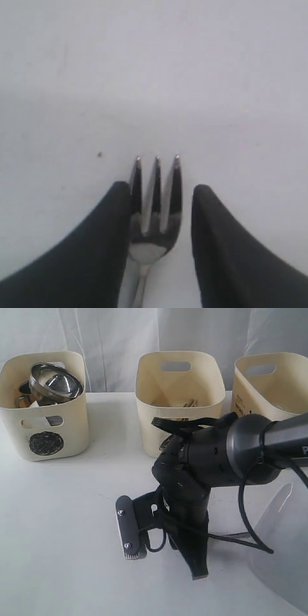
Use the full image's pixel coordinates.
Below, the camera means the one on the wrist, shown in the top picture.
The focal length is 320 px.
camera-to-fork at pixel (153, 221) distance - 0.14m
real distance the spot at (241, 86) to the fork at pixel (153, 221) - 0.07m
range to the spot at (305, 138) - 0.15m
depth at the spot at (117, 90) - 0.12m
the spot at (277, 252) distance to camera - 0.19m
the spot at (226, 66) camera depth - 0.12m
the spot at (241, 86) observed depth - 0.13m
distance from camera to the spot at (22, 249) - 0.14m
